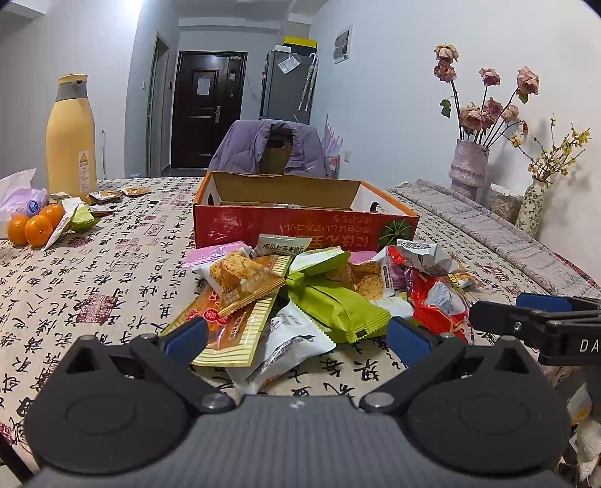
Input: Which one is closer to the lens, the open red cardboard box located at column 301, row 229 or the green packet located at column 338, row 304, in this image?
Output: green packet
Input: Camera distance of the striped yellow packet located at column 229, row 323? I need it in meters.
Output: 0.21
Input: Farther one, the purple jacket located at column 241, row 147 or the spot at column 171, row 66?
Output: spot at column 171, row 66
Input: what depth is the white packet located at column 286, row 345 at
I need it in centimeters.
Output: 19
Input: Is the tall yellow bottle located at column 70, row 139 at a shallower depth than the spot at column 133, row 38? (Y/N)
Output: Y.
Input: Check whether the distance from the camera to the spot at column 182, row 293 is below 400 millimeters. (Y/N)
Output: Y.
